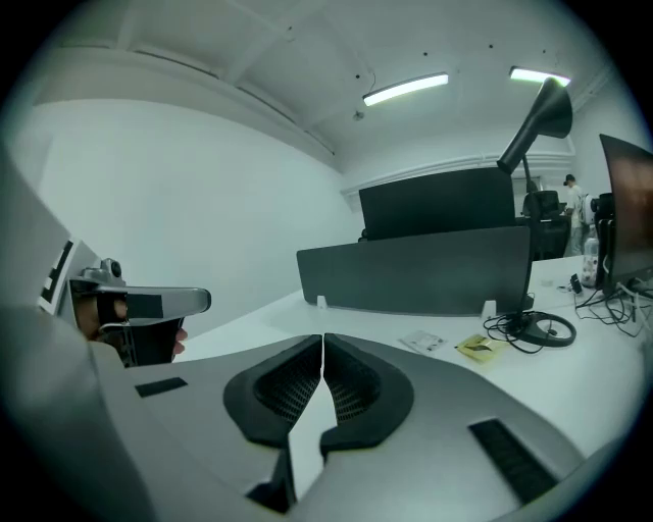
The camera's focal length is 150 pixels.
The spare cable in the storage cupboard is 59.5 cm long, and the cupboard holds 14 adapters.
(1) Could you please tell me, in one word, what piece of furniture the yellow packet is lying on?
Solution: Desk
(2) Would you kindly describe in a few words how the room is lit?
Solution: Brightly, by ceiling tube lights
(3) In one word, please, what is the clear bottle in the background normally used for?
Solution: Drinking
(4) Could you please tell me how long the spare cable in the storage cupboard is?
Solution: 59.5 cm
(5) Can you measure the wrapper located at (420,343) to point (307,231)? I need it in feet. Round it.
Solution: Straight line: 6 feet.
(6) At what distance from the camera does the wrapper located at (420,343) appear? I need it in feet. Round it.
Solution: Depth: 1 foot.
